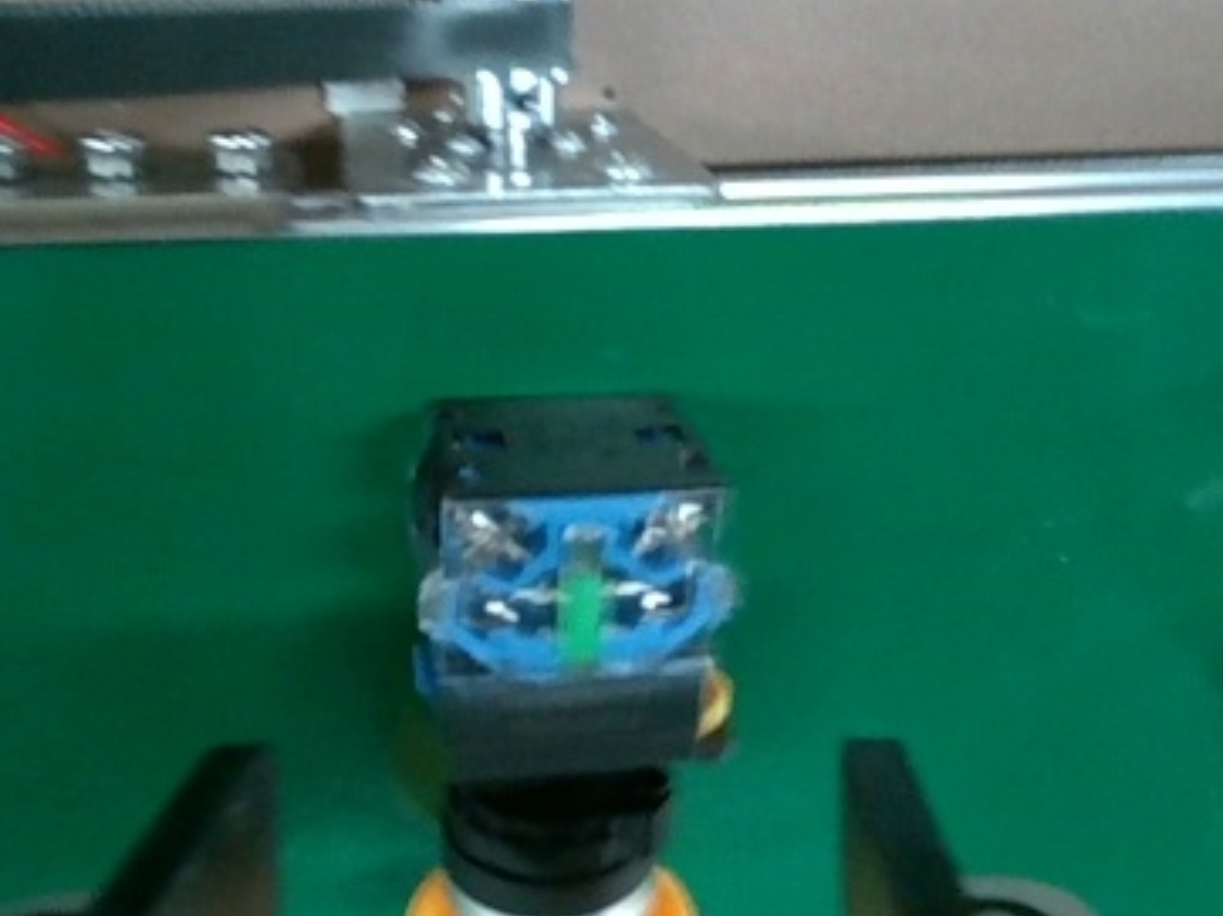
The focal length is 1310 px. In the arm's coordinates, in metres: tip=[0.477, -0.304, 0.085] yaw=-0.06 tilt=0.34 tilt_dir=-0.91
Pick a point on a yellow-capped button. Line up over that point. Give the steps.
Yellow-capped button: at (565, 627)
Spot straight below the gripper: (557, 788)
Offset right in the image ≈ 0.002 m
Offset up in the image ≈ 0.024 m
Image right, in the arm's axes = (cos(yaw), sin(yaw)) = (cos(-0.06), sin(-0.06)) = (0.998, -0.060)
Image up, in the arm's axes = (-sin(yaw), cos(yaw)) = (0.060, 0.998)
Move = offset right × image right + offset up × image up = 0.002 × (0.998, -0.060) + 0.024 × (0.060, 0.998) = (0.003, 0.024) m
New position = tip + move = (0.477, -0.304) + (0.003, 0.024) = (0.480, -0.280) m
Distance to move = √(0.003² + 0.024²) = 0.024 m
Lined up before moving (within 0.02 m)? 0.024 ≥ 0.02, so no
